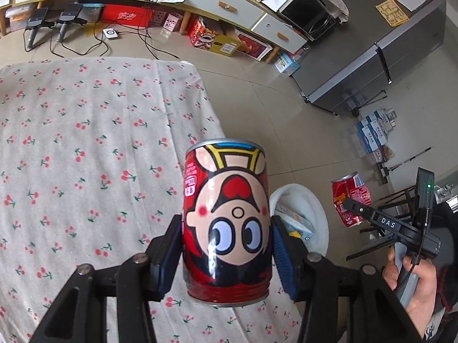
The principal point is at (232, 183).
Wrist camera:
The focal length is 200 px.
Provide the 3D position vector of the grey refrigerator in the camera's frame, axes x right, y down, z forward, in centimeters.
[100.3, -84.5, 99.2]
